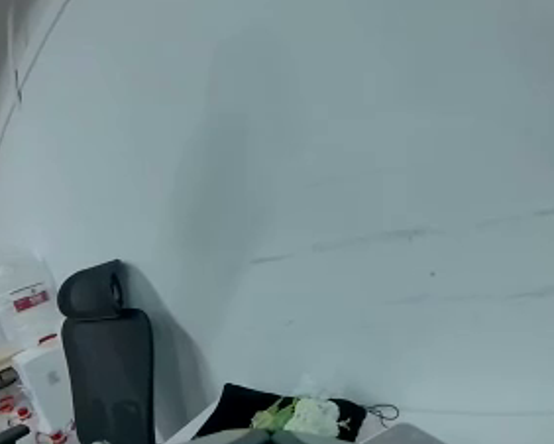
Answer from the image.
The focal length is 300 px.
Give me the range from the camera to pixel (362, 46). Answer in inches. 16.9 inches.
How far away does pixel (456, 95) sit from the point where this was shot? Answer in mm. That's 370 millimeters.
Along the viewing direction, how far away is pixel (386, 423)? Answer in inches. The depth is 16.2 inches.
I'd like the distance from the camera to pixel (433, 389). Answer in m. The depth is 0.402 meters.
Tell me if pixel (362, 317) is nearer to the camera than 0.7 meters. Yes
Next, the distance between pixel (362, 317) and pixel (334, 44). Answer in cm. My estimate is 43.9 centimeters.
